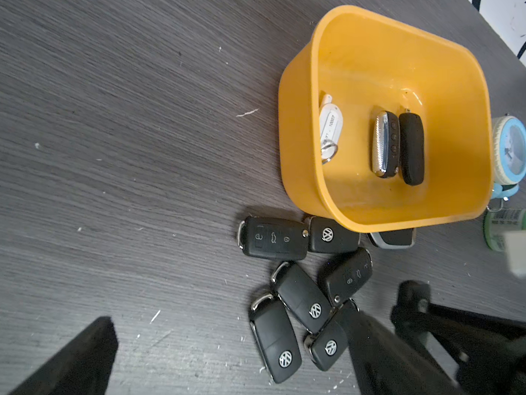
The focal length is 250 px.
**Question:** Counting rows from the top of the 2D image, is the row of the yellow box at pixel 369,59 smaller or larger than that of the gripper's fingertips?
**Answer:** Smaller

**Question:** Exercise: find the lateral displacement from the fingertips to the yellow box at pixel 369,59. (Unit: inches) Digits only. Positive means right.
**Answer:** +5.8

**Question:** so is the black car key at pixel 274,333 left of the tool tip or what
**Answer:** No

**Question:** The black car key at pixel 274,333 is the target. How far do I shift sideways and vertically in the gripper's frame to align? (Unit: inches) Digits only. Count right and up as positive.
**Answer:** (+1.5, -4.3)

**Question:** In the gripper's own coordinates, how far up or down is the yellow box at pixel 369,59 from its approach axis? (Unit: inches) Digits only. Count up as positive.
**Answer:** +3.3

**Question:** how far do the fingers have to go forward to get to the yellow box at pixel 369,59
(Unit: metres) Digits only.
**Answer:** 0.232

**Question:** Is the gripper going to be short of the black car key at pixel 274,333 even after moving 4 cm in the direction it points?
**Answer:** Yes

